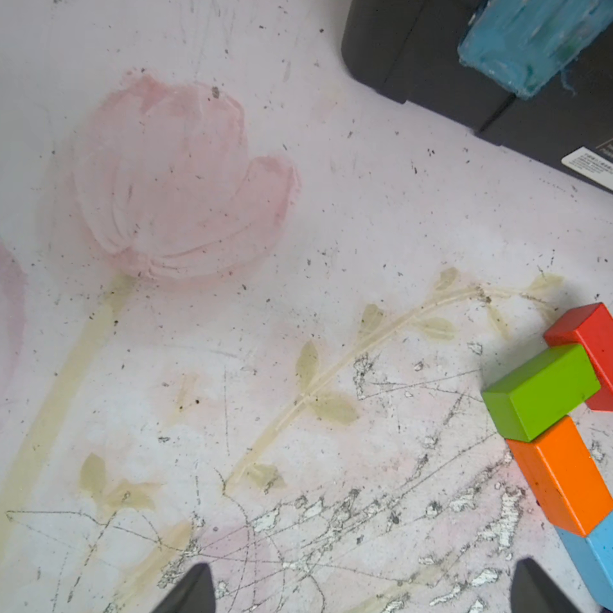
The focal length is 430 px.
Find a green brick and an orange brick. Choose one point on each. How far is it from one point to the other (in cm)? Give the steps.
Green brick: pixel (540, 390), depth ≈ 25.0 cm
Orange brick: pixel (563, 477), depth ≈ 24.8 cm
Difference in the image plane ≈ 4.8 cm
Depth difference = 25.0 - 24.8 = 0.2 cm
Distance = √(difference in the image plane² + depth difference²) = √(4.8² + 0.2²) = 4.8 cm
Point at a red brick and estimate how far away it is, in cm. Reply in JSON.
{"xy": [599, 356], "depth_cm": 26.3}
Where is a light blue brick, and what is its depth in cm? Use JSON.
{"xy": [610, 563], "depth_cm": 25.3}
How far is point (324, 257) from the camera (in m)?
0.25
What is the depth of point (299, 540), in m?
0.23
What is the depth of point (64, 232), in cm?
21.3
